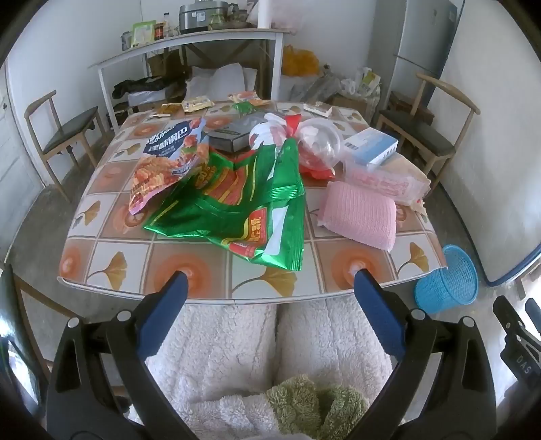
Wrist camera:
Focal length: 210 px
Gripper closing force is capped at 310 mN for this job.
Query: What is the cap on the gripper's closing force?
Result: 310 mN
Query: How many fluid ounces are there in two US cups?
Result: Two US cups hold 16 US fluid ounces.
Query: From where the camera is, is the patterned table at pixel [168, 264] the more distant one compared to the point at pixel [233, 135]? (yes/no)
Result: no
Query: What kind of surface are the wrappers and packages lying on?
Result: A tile-patterned tabletop
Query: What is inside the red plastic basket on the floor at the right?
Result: The basket is blue, and it looks empty.
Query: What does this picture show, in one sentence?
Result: A cluttered room seen from above, with various packages and wrappers spread over a table and a robot's dark gripper parts at the bottom edge.
